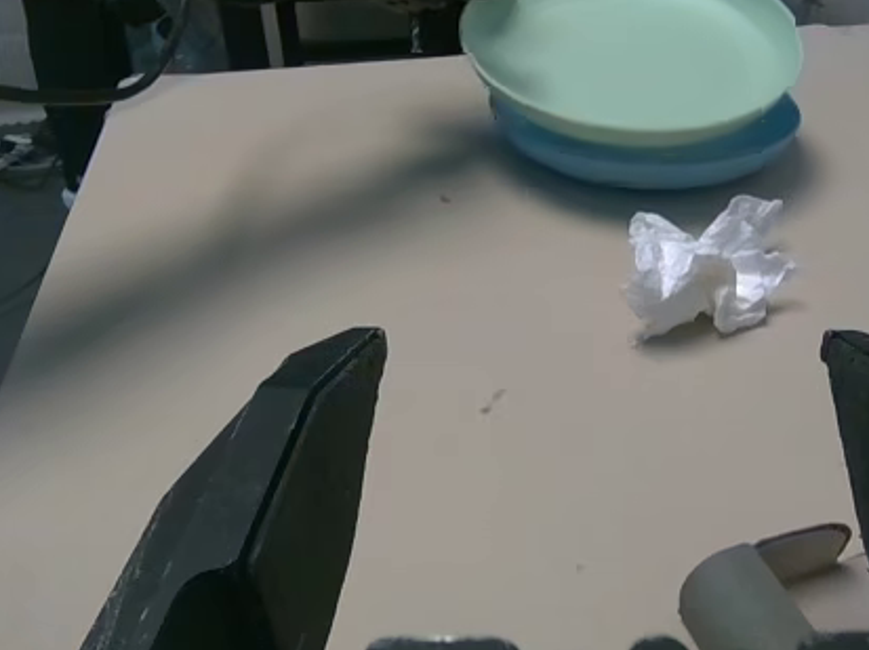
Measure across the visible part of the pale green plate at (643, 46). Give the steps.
Physical span ≈ 18.3 cm
Endpoints: (461, 33), (800, 59)
Span in the image = √((800 − 461)² + (59 − 33)²) = 340 px
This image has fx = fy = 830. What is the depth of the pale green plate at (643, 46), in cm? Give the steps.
Distance = focal length × physical span ÷ span in the image = 830 × 18.3 ÷ 340 = 44.7 cm
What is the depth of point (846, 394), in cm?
11.1
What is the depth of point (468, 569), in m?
0.24
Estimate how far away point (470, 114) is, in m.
0.53
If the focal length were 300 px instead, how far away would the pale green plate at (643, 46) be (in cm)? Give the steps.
Distance = focal length × physical span ÷ span in the image = 300 × 18.3 ÷ 340 = 16.1 cm
